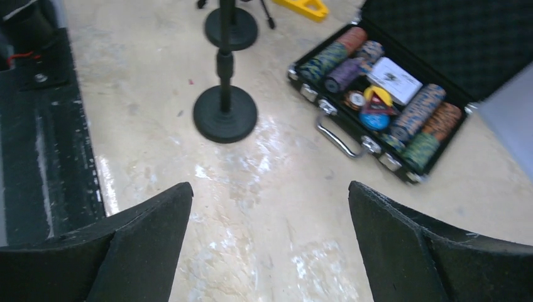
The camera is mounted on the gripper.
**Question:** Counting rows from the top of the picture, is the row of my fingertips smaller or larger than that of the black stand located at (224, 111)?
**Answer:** larger

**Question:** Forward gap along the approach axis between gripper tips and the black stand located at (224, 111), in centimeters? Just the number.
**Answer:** 27.9

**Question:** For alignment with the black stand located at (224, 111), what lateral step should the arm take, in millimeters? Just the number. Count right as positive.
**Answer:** -75

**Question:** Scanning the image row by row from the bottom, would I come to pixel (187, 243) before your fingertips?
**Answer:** yes

